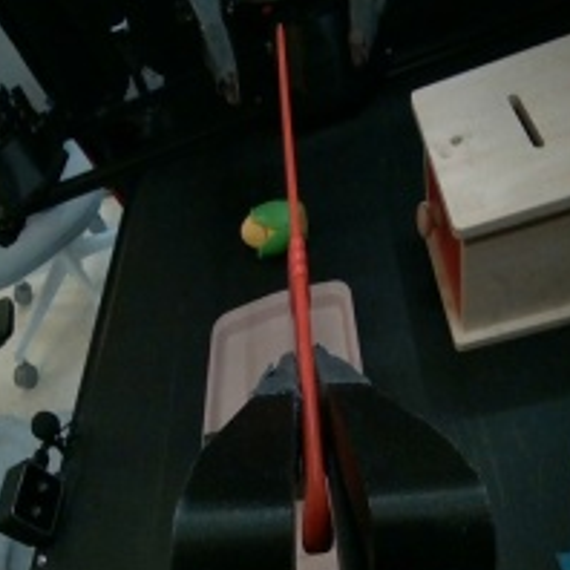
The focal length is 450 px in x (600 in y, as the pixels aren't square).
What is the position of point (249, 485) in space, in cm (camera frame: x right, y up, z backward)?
(-0.6, -2.6, -7.8)

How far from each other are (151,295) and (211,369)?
0.472ft

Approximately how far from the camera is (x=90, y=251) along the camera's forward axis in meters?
1.379

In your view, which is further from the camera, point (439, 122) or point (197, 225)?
point (197, 225)

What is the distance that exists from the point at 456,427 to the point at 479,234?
10.0 centimetres

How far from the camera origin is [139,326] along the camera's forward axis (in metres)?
0.482

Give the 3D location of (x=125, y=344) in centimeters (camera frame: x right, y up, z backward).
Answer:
(-16.8, -4.7, -47.2)

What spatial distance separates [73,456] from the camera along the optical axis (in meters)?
0.404

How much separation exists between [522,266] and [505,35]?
38.1cm

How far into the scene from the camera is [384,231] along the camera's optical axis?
449mm

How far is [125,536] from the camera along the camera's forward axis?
340 mm

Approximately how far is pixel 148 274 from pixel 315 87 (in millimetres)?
265

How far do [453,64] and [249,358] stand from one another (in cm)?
40.7

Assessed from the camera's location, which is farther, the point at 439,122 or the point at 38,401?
the point at 38,401

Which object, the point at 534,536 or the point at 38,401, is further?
the point at 38,401

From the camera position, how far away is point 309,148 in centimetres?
58.4

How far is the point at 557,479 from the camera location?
27.1cm

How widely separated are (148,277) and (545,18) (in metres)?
0.549

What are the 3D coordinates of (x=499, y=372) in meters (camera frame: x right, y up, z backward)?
(0.155, -0.048, -0.323)

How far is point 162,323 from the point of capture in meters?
0.473

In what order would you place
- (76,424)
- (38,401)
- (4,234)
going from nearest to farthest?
(76,424) → (4,234) → (38,401)

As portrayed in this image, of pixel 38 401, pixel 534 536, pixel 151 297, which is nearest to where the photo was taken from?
pixel 534 536

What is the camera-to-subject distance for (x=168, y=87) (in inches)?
27.47
